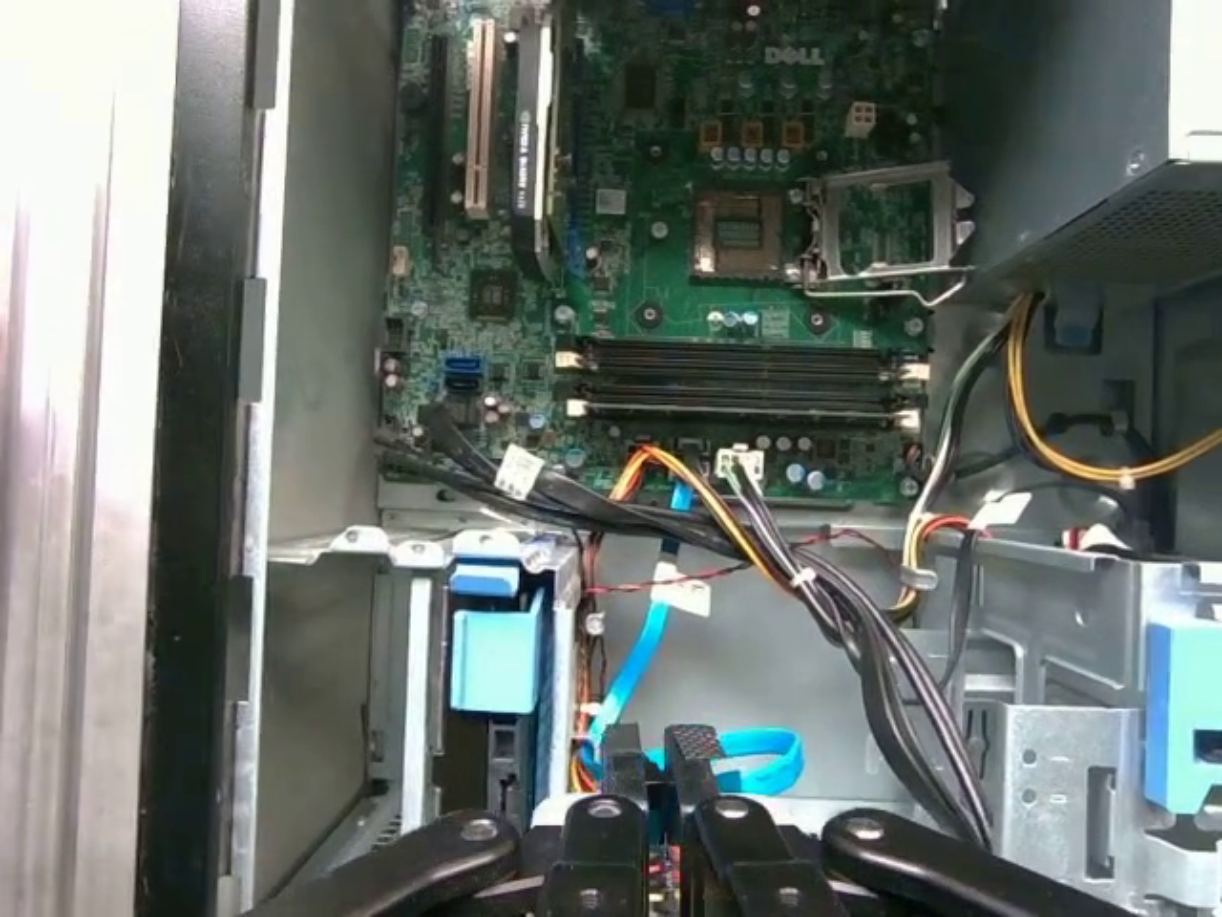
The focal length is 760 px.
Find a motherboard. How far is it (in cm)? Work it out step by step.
Position in the image: (676, 211)
Opposite edges: (393, 220), (950, 256)
Apparent span = √((950 - 393)² + (256 - 220)²) = 558 px
Physical span ≈ 24.4 cm
Distance = focal length · physical span / apparent span = 760 · 24.4 / 558 = 33.2 cm
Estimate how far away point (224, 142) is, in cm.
18.8
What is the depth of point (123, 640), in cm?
36.5
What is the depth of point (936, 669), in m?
0.292
